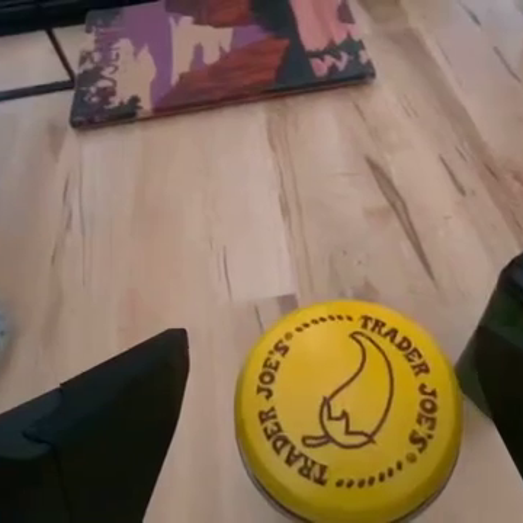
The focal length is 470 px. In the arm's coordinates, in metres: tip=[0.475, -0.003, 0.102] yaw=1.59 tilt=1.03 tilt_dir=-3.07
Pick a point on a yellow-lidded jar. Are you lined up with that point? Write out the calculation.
Yellow-lidded jar: at (347, 408)
Spot straight below the gripper: (339, 348)
Offset right in the image ≈ 0.002 m
Offset up in the image ≈ -0.017 m
Image right, in the arm's axes = (cos(yaw), sin(yaw)) = (cos(1.59), sin(1.59)) = (-0.019, 1.000)
Image up, in the arm's axes = (-sin(yaw), cos(yaw)) = (-1.000, -0.019)
Move = offset right × image right + offset up × image up = 0.002 × (-0.019, 1.000) + (-0.017) × (-1.000, -0.019) = (0.017, 0.002) m
New position = tip + move = (0.475, -0.003) + (0.017, 0.002) = (0.492, -0.001) m
Length of the move = √(0.017² + 0.002²) = 0.017 m
Lined up (within 0.02 m)? 0.017 < 0.02, so yes
